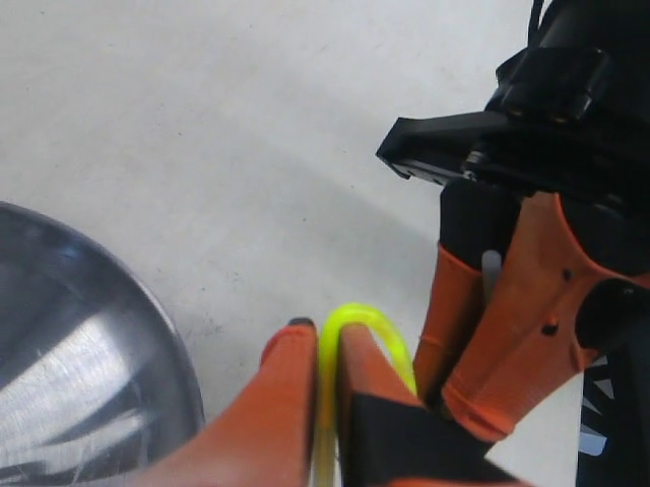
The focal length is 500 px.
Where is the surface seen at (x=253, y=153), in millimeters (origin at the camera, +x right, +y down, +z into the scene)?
(-42, -41, 302)

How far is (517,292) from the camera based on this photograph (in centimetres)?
14.7

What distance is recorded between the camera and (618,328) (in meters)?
0.138

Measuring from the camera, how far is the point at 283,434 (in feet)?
0.229

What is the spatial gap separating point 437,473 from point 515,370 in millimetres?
96

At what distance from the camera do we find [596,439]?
0.371m

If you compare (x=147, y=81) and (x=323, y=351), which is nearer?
(x=323, y=351)

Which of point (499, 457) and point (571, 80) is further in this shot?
point (499, 457)

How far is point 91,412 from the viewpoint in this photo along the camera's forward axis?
0.235 m

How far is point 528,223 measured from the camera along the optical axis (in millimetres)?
147

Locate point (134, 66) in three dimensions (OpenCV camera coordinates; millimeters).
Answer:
(-119, -98, 317)

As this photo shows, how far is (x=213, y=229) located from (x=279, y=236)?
3.6 cm

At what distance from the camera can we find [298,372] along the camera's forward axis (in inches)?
3.47

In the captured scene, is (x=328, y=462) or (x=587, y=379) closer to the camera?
(x=328, y=462)

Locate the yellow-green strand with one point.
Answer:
(366, 318)

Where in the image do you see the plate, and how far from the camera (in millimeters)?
[82, 336], 245 millimeters

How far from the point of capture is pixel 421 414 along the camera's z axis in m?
0.077

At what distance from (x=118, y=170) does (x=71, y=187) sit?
0.084ft

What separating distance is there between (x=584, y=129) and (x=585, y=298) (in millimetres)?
46
